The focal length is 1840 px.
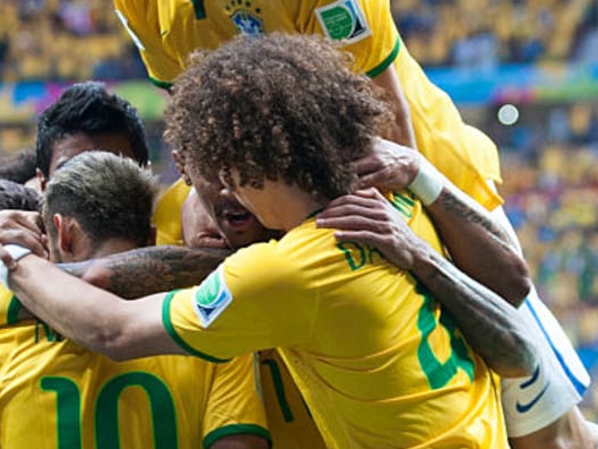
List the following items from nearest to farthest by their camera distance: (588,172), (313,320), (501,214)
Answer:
(313,320) → (501,214) → (588,172)

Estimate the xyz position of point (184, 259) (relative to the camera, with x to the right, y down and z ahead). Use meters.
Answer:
(-0.28, 0.09, 4.58)

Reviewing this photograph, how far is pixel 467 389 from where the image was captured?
4.35 m

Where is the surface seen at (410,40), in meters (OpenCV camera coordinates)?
(2.00, -3.30, 33.01)

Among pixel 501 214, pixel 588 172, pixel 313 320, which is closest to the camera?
pixel 313 320

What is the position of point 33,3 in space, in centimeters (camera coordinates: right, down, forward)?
(-483, -401, 3319)

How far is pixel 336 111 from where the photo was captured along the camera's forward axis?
13.6ft

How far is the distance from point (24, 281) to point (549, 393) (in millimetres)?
1608

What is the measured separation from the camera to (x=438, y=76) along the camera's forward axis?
32.6m

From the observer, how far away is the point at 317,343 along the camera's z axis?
13.6 feet

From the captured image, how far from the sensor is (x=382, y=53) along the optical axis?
5506mm

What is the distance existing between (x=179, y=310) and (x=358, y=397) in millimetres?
454

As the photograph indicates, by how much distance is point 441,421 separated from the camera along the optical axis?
14.0 feet

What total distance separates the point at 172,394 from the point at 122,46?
28.2m

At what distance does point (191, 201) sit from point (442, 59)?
1114 inches

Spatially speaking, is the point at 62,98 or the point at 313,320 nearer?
the point at 313,320

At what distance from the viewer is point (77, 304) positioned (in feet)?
14.0

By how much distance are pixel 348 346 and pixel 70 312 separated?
66cm

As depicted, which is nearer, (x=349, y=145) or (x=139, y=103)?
(x=349, y=145)

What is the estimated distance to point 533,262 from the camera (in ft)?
92.1

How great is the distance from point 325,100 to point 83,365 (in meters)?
0.88

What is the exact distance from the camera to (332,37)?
5.43 m
